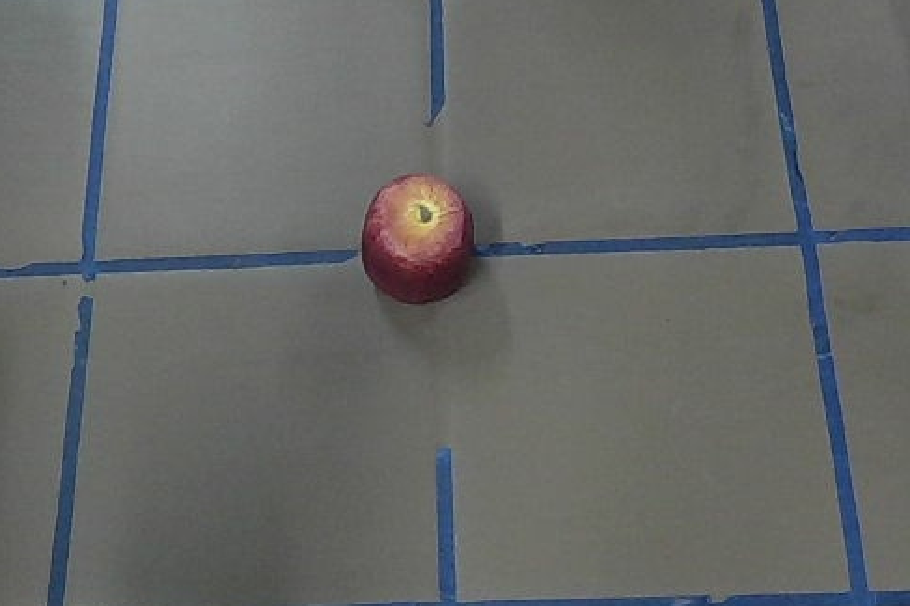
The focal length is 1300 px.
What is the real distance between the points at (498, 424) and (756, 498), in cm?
16.5
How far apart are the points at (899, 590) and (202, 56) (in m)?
0.59
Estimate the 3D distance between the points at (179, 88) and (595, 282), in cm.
33.4
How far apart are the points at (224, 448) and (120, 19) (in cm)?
35.1
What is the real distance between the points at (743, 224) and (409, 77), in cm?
25.8
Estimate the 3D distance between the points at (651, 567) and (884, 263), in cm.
26.0
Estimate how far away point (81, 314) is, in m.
0.88
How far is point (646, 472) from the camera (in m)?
0.81
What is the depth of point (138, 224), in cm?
90.7
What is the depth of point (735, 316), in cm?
85.8
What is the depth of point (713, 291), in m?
0.86
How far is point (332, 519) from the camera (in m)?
0.81
